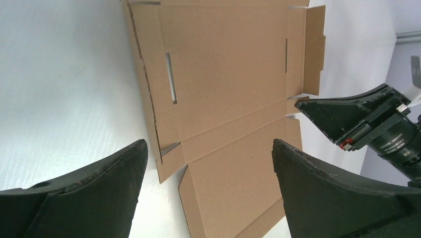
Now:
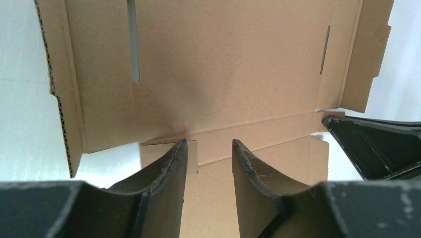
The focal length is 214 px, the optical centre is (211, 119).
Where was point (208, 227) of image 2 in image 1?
[221, 189]
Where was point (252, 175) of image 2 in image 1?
on the gripper
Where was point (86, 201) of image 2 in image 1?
on the gripper
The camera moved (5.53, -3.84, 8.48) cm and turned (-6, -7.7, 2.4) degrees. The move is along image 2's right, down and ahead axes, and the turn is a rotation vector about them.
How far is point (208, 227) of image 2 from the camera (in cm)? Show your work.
In image 1: (221, 189)
Lens distortion: small
Without the rotation = (221, 189) rotated by (6, 7.7, -2.4) degrees = (252, 165)
Disparity in y = 165 − 227 = -62 px
Pixels from centre = 165 − 119 = 46 px
Depth = (focal length × move down − pixels from centre × move ahead) ÷ disparity = (214 × (-3.84) − 46 × 8.48) ÷ (-62) = (-821.76 − 390.08) ÷ (-62) = -1211.84 ÷ (-62) = 19.5 cm
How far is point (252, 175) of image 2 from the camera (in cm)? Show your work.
In image 1: it moves with the camera, so can't triangulate
Estimated depth ≈ 8.4 cm
